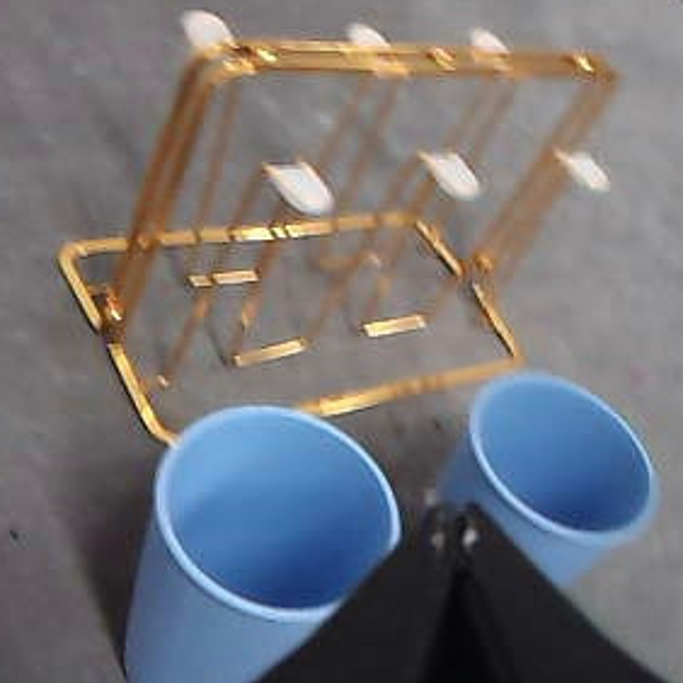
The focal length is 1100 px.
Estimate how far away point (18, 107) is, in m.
0.60
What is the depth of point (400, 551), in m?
0.12
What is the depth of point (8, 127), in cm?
58.9
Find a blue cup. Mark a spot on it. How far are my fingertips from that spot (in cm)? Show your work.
Where the fingertips would meet: at (452, 540), depth ≈ 13.3 cm
Blue cup: at (277, 512), depth ≈ 41.7 cm
Forward = object depth − fingertip depth = 41.7 − 13.3 = 28.4 cm
Right of the fingertips ≈ -6.7 cm
Down from the fingertips ≈ 4.6 cm
Distance = √(forward² + right² + down²) = √(28.4² + (-6.7)² + 4.6²) = 29.5 cm
